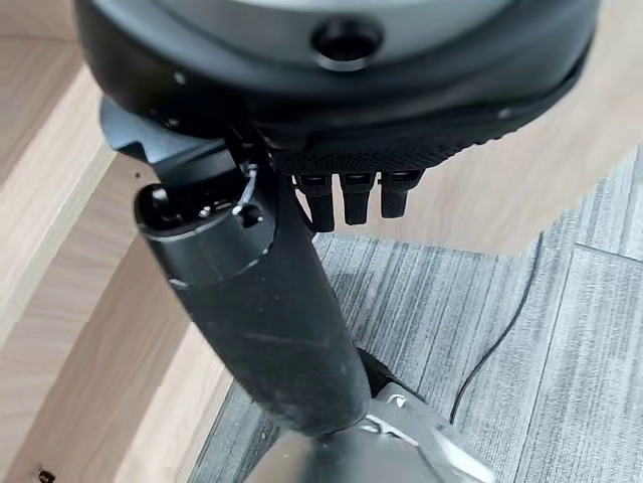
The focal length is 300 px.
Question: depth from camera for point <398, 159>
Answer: 6.8 centimetres

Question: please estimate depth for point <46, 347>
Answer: 56.9 centimetres

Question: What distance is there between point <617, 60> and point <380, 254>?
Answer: 50.3 centimetres

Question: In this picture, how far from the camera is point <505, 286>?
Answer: 58.3 centimetres

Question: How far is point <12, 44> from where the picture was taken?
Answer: 35.8 centimetres

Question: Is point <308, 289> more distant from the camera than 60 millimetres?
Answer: Yes

